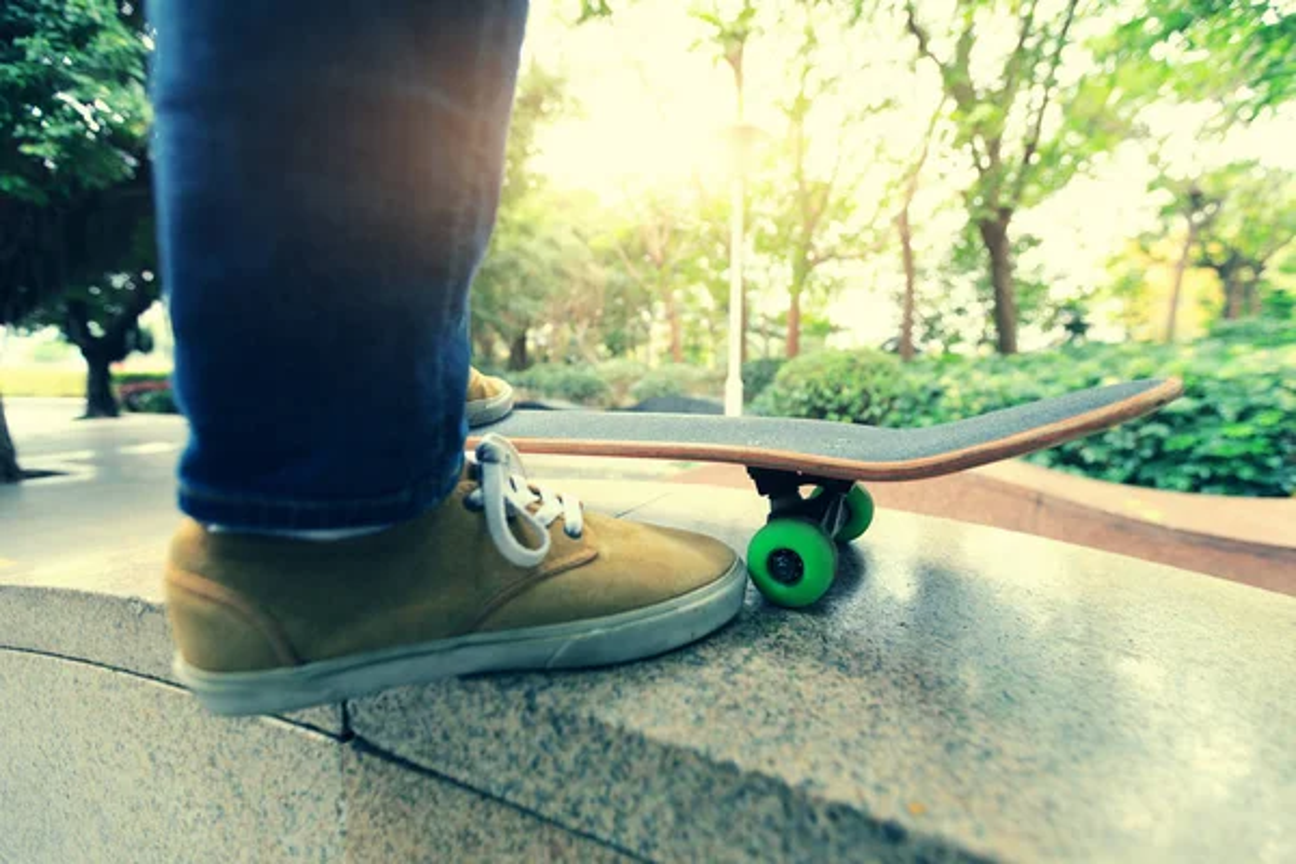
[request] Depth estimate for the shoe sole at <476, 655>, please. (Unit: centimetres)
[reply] 36.6 cm
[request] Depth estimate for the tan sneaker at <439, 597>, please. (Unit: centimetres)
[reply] 35.6 cm
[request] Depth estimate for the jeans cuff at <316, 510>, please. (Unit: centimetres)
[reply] 33.2 cm
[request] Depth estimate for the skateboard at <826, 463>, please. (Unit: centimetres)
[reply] 46.9 cm
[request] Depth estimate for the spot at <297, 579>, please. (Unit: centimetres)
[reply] 33.6 cm
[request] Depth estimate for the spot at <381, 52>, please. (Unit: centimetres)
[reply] 30.1 cm
